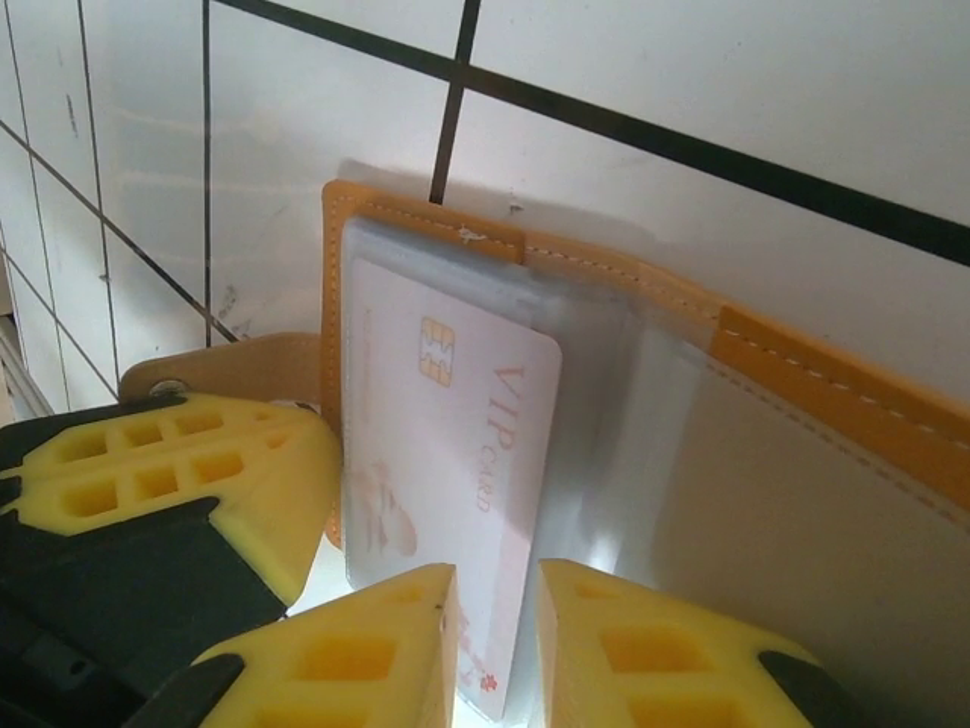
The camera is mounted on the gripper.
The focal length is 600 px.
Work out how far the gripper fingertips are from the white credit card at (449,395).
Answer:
0.035 meters
